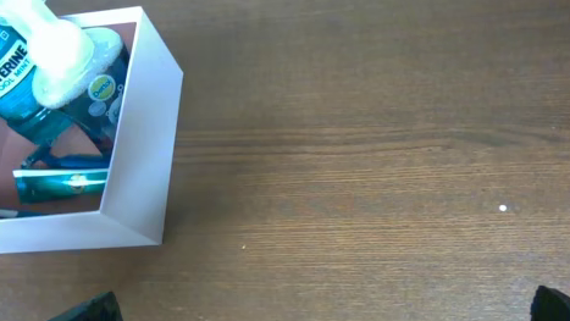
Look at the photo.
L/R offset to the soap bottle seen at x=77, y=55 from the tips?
17.9 centimetres left, more or less.
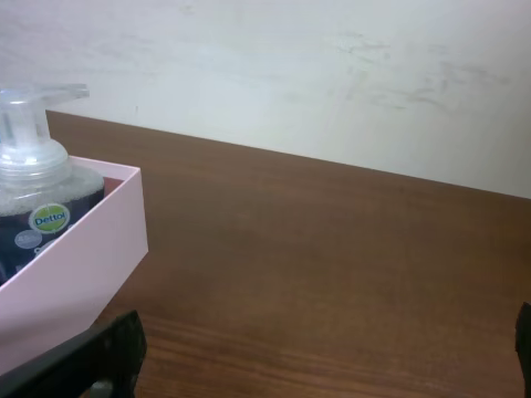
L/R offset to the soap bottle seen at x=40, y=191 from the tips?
18.6 centimetres left, more or less.
